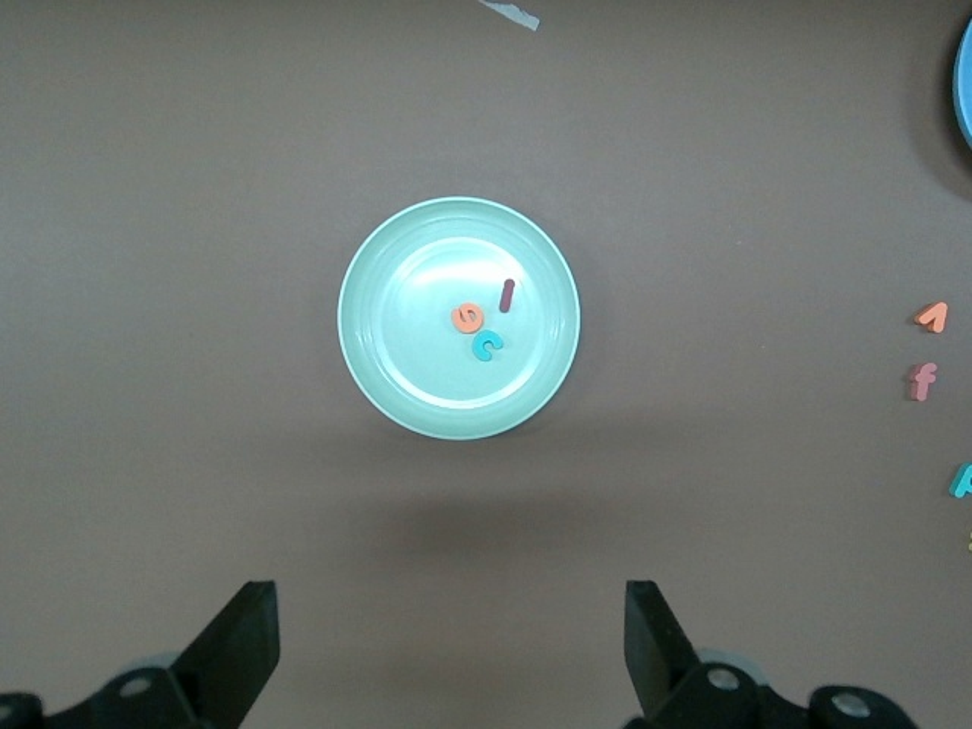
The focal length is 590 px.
Checking: how far is the green plate at <378, 380> from my camera right now?

About 49.4 centimeters.

Determine the physical width of the green plate at <378, 380>.

About 19.8 centimeters.

